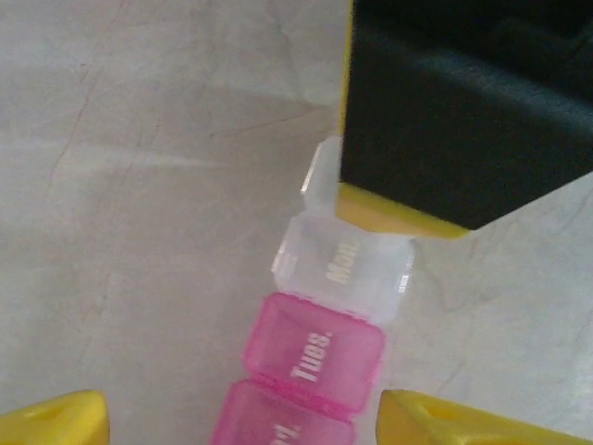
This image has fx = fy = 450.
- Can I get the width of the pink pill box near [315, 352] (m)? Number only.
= 0.039
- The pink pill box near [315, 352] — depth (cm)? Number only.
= 13.6
